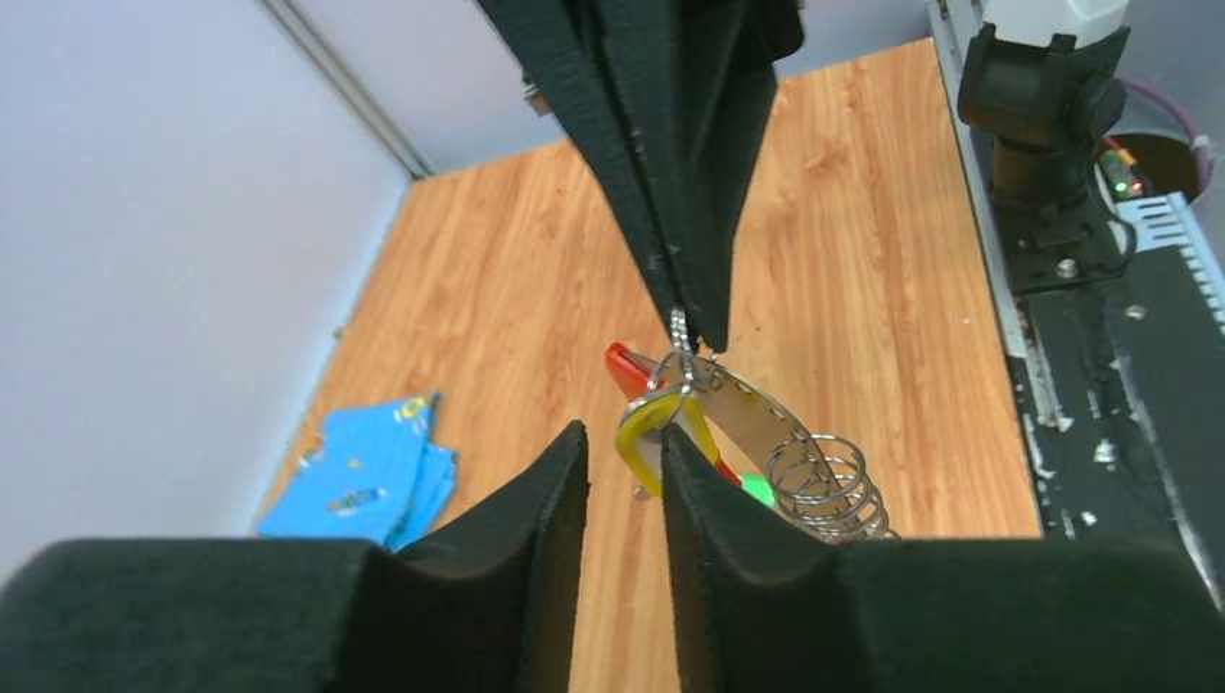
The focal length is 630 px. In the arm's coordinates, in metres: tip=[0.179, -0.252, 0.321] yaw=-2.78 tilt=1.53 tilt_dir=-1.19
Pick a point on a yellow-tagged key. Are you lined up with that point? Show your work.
Yellow-tagged key: at (640, 448)
Going straight down, the gripper lands at: (622, 432)
Offset right in the image ≈ 0.003 m
Offset up in the image ≈ -0.002 m
Image right, in the arm's axes = (cos(yaw), sin(yaw)) = (cos(-2.78), sin(-2.78)) = (-0.935, -0.354)
Image up, in the arm's axes = (-sin(yaw), cos(yaw)) = (0.354, -0.935)
Move = offset right × image right + offset up × image up = 0.003 × (-0.935, -0.354) + (-0.002) × (0.354, -0.935) = (-0.004, 0.001) m
Target = tip + move = (0.179, -0.252) + (-0.004, 0.001) = (0.175, -0.251) m
Distance to move = √((-0.004)² + 0.001²) = 0.004 m
Lined up (within 0.02 m)? 0.004 < 0.02, so yes
